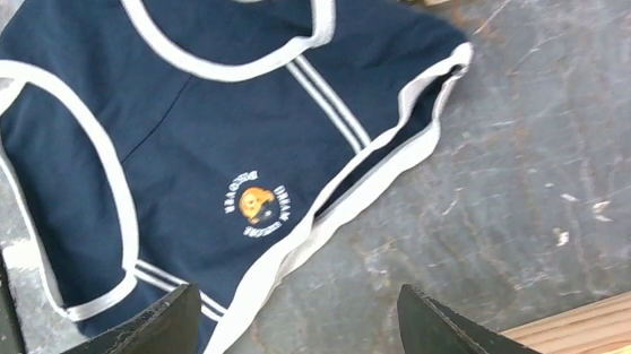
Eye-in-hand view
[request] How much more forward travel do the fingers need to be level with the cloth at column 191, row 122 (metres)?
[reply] Roughly 0.133 m.
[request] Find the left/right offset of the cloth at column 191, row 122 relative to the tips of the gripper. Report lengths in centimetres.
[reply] Left 6.2 cm.
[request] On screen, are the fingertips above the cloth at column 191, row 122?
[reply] No.
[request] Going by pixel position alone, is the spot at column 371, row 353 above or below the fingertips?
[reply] Below.
